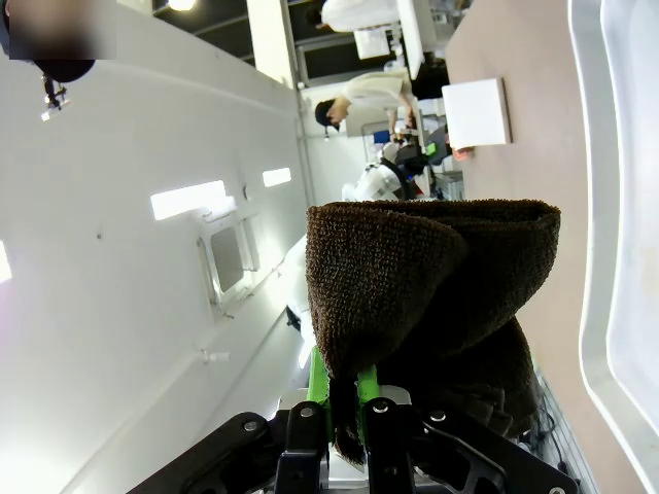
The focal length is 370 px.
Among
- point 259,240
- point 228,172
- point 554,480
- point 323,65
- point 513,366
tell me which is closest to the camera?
point 554,480

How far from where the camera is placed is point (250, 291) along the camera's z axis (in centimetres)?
373.9

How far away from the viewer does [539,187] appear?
1.468 ft

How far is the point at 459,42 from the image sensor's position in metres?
0.725

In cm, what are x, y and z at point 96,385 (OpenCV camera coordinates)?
(-122.9, 68.9, 163.6)

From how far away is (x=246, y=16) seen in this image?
5.381 m

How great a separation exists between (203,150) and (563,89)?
316.1 cm

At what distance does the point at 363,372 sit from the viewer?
0.386 feet

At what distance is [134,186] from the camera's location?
2.161 m

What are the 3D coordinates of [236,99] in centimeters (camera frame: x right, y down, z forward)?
(-102.5, -172.8, 383.7)

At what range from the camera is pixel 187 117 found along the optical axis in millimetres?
2841

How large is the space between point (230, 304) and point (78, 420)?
1.890 meters

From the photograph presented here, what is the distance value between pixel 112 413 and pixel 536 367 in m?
2.050

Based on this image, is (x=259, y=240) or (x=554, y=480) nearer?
(x=554, y=480)

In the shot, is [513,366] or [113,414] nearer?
[513,366]

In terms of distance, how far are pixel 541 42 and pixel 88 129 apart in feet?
7.204

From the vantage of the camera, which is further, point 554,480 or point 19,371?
point 19,371

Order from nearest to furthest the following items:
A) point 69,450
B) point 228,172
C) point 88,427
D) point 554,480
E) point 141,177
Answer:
point 554,480
point 69,450
point 88,427
point 141,177
point 228,172

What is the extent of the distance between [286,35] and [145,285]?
4958 millimetres

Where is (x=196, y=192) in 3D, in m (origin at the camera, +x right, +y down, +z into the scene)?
(-1.081, -0.507, 2.909)

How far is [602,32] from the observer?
203 millimetres

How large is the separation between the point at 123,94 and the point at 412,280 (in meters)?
2.597

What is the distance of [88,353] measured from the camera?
1.630 meters
